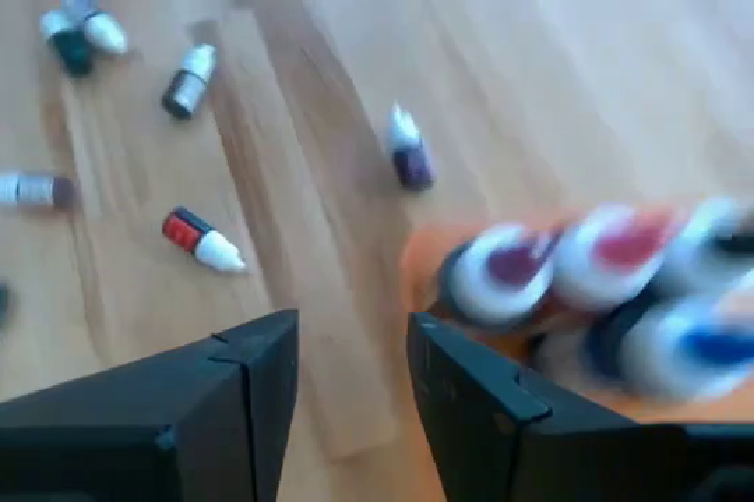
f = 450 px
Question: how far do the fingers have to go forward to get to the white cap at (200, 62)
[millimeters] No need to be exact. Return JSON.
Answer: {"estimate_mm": 201}

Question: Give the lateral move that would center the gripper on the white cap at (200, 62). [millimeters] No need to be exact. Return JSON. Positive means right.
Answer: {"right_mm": -82}

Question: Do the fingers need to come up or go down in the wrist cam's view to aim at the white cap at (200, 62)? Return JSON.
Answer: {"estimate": "up"}

